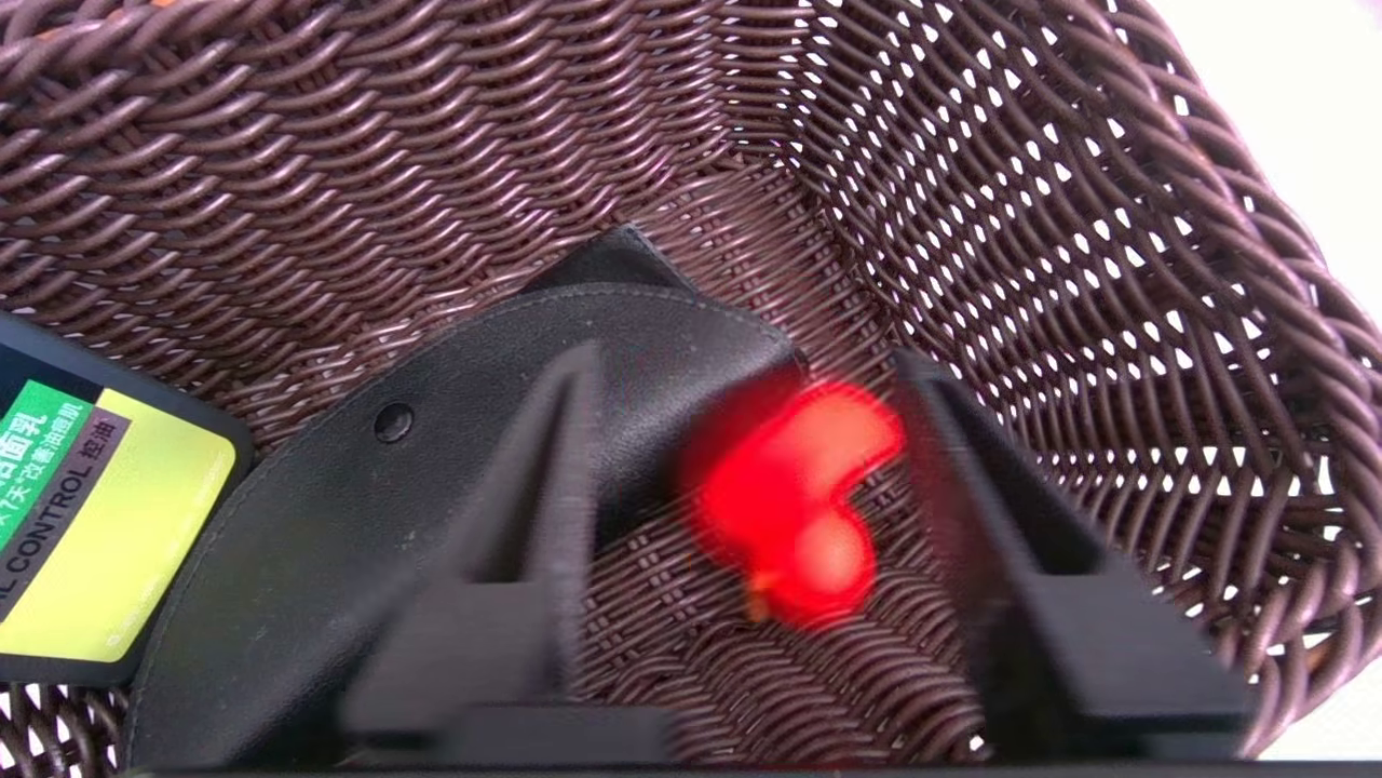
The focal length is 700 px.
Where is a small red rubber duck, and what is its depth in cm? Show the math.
Location: (794, 502)
Opposite edges: (766, 613), (816, 383)
Size in pixels = sqrt((816 - 766)^2 + (613 - 383)^2) = 235 px
Physical size ≈ 5.9 cm
Depth = focal length * physical size / size in pixels = 700 * 5.9 / 235 = 17.6 cm
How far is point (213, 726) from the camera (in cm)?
14.3
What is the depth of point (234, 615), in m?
0.150
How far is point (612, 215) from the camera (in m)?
0.218
